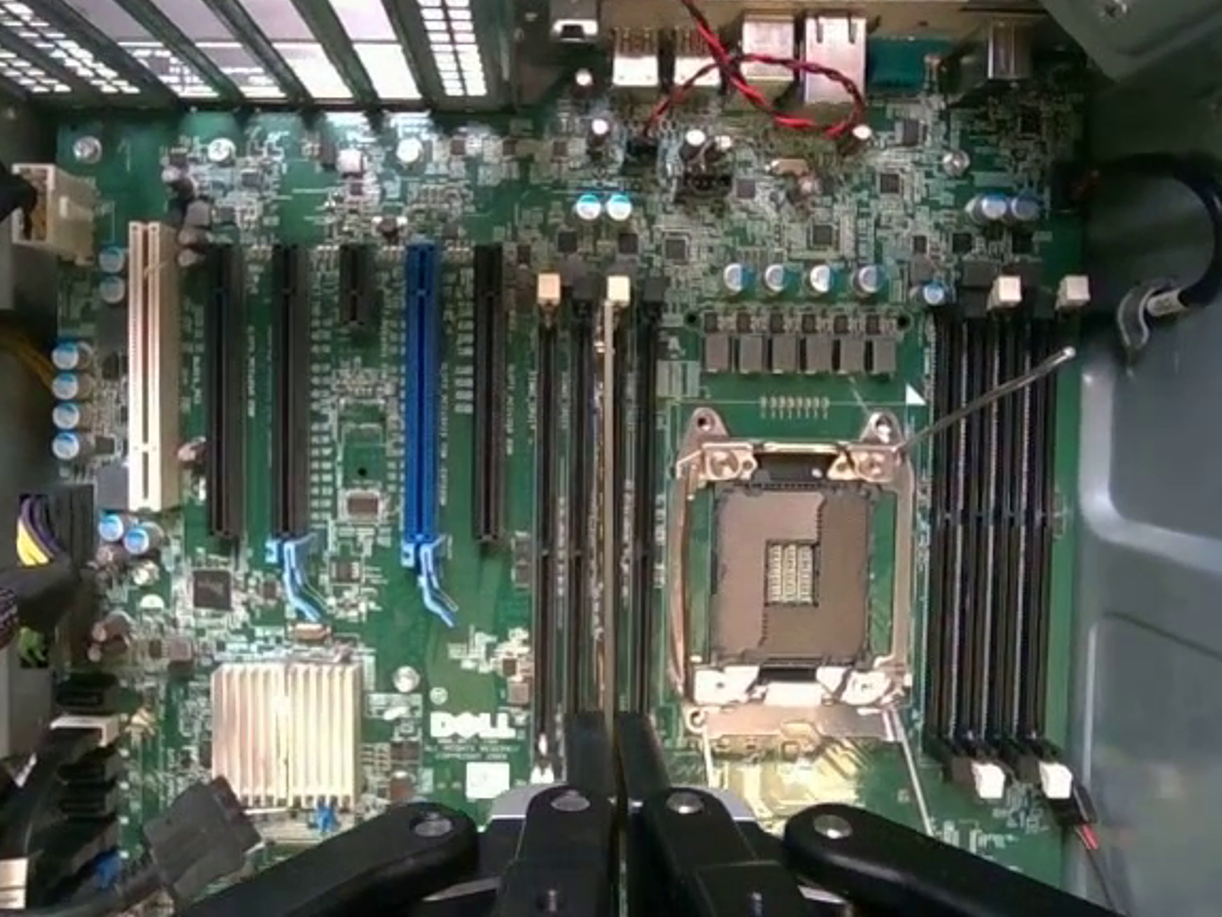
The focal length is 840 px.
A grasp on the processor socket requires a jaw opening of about 7.8 cm.
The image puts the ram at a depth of 25.9 cm.
